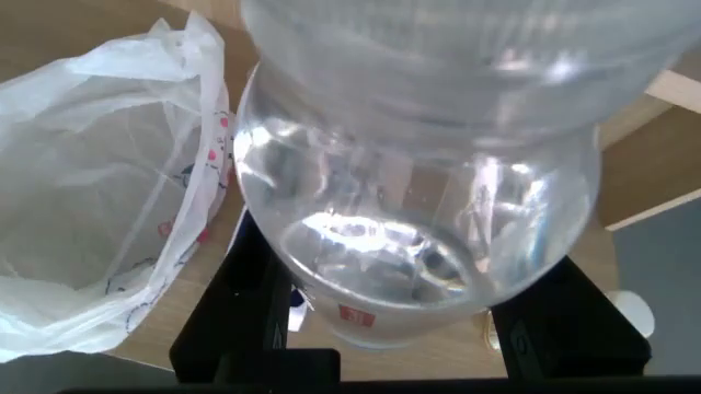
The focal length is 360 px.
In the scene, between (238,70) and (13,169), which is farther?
(238,70)

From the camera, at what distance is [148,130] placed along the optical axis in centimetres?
41.7

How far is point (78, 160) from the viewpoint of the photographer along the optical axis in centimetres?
38.4

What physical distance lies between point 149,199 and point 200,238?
0.070 meters

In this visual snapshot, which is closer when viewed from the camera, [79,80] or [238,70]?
[79,80]

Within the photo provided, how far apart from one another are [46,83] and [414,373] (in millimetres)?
495

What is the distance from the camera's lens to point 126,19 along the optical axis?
0.471 metres

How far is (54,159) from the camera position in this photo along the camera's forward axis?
0.375 m

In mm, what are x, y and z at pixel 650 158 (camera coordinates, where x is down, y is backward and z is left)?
(-44, -427, -363)

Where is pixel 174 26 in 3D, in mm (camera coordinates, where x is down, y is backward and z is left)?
(-221, -465, 230)

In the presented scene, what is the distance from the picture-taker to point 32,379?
0.772 metres

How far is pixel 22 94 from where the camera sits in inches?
13.34

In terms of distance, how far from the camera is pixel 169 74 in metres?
0.387

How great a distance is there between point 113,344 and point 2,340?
89 millimetres

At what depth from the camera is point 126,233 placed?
0.373 meters

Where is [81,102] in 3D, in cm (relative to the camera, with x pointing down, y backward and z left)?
(-9.7, -37.0, 28.2)

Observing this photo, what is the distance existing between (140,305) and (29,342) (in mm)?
85

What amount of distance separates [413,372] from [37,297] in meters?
0.376

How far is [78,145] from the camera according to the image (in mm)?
384

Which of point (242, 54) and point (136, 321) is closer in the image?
point (136, 321)

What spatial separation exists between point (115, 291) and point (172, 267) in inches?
2.08
